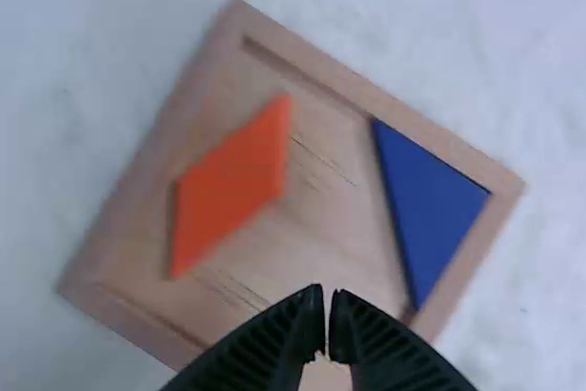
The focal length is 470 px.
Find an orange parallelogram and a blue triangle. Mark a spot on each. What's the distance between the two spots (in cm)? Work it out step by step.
Orange parallelogram: at (232, 182), depth ≈ 17.4 cm
Blue triangle: at (425, 202), depth ≈ 17.1 cm
Difference in the image plane ≈ 7.0 cm
Depth difference = 17.4 − 17.1 = 0.3 cm
Distance = √(difference in the image plane² + depth difference²) = √(7.0² + 0.3²) = 7.0 cm
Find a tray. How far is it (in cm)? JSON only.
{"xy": [316, 224], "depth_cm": 17.5}
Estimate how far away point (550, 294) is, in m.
0.175
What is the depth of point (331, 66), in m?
0.178
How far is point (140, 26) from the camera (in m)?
0.179
